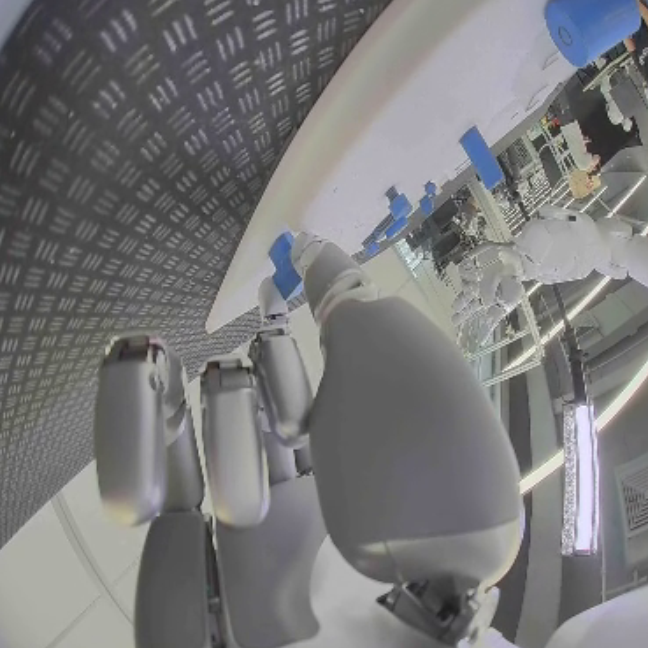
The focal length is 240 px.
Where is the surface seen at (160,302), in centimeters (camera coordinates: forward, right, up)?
(10.3, -8.2, 0.9)

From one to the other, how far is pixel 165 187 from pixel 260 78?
0.122ft

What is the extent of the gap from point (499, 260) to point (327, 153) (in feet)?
1.357

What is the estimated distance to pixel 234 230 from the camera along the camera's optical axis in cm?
10.6

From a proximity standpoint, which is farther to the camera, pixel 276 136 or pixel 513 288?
pixel 513 288

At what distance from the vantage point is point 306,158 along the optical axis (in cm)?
8.2

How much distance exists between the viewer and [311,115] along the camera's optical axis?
0.236 feet

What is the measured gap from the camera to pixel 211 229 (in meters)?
0.092

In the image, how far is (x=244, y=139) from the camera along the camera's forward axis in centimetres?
6.6

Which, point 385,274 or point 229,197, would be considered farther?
point 385,274

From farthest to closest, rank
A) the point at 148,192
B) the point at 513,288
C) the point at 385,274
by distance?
the point at 385,274, the point at 513,288, the point at 148,192

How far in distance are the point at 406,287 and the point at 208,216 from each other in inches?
60.15

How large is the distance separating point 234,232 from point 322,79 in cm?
6.7

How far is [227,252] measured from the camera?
0.379ft

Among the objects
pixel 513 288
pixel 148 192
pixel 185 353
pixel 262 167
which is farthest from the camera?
pixel 513 288

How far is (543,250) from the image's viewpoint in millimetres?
283

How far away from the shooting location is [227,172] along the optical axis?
73mm

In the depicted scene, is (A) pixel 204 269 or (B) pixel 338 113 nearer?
(B) pixel 338 113

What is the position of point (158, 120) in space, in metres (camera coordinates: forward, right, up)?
(0.041, -0.040, 0.039)

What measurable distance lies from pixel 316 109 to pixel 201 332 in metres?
0.161

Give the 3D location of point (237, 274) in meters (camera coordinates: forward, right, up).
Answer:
(0.135, -0.051, 0.024)

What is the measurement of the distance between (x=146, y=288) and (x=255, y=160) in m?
0.063

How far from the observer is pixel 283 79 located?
5.5cm
